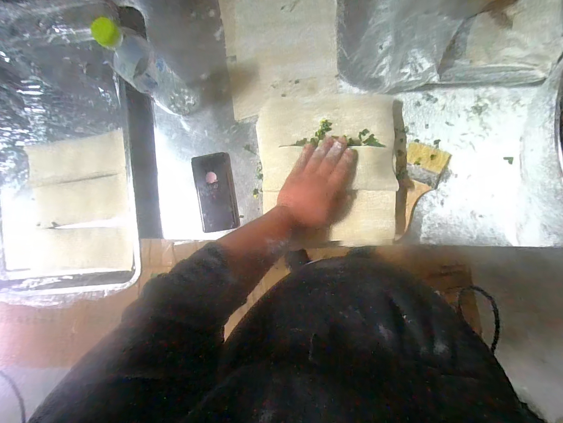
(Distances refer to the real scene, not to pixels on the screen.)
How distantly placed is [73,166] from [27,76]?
0.706 ft

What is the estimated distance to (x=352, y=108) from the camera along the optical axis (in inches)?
19.59

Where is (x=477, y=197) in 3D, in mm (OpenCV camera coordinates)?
(400, -28, 532)

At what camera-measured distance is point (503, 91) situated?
1.745 feet

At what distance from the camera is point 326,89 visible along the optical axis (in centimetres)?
55.4

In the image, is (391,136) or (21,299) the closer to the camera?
(391,136)

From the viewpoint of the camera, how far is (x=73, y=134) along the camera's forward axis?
0.587 m

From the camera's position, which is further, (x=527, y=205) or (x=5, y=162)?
(x=5, y=162)

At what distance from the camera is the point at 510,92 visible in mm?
530

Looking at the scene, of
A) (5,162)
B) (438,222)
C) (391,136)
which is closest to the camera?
(391,136)

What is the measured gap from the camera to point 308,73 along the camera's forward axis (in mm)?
562

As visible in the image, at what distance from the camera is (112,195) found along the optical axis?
570mm

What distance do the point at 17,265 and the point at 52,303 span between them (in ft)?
0.785

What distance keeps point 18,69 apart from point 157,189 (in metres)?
0.400

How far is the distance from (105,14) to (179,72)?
170 mm

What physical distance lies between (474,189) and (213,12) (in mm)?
667

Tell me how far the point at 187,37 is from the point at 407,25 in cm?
46.5

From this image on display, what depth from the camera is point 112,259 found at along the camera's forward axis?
62.0 centimetres

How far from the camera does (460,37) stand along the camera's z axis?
0.537 metres

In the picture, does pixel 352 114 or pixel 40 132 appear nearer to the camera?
pixel 352 114

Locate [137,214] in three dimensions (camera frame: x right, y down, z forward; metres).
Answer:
(-0.305, 0.007, 0.551)

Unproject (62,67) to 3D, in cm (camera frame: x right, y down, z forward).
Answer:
(-45.4, -29.9, 54.0)

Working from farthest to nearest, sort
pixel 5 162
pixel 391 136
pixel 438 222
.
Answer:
pixel 5 162, pixel 438 222, pixel 391 136
